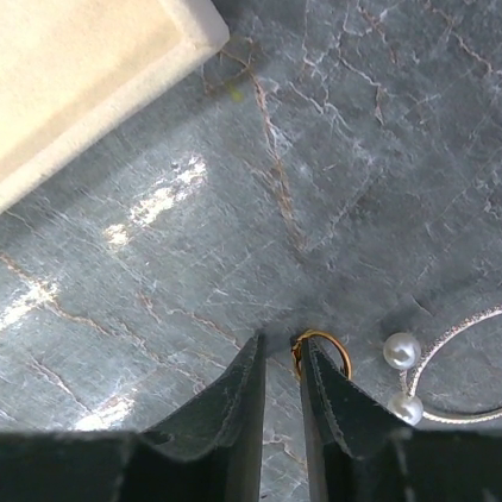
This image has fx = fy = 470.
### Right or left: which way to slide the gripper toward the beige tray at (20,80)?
Left

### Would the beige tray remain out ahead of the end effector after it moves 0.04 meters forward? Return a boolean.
False

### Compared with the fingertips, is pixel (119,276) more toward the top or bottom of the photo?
Top

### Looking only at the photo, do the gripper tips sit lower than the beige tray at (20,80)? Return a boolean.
True

